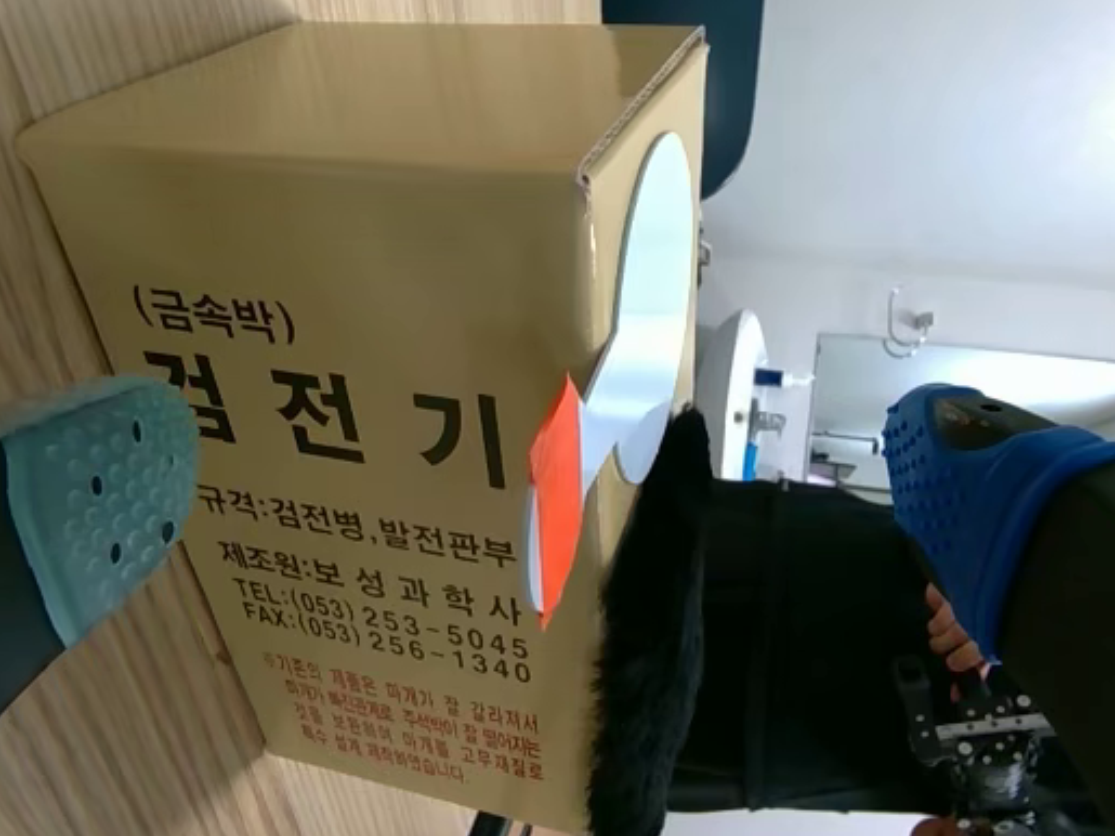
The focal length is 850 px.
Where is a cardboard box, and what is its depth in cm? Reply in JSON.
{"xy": [340, 230], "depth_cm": 13.2}
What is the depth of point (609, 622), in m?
0.173
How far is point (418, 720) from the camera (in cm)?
20.3
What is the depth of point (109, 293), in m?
0.154
